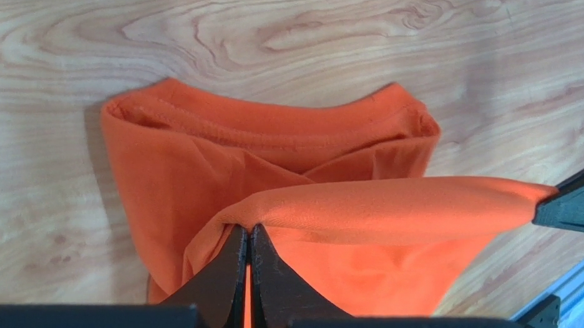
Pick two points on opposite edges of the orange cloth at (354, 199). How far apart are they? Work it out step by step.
True size ≈ 23.8 cm
Endpoints: (120, 194), (536, 203)
Size in the image = sqrt((536 - 120)^2 + (203 - 194)^2) = 416 px
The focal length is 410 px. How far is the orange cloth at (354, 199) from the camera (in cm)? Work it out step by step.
Depth = focal length * true size / size in the image = 410 * 23.8 / 416 = 23.5 cm
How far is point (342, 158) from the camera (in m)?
0.276
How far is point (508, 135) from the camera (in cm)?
40.7
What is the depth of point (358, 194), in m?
0.189
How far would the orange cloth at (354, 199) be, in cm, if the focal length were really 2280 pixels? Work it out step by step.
Depth = focal length * true size / size in the image = 2280 * 23.8 / 416 = 130.4 cm
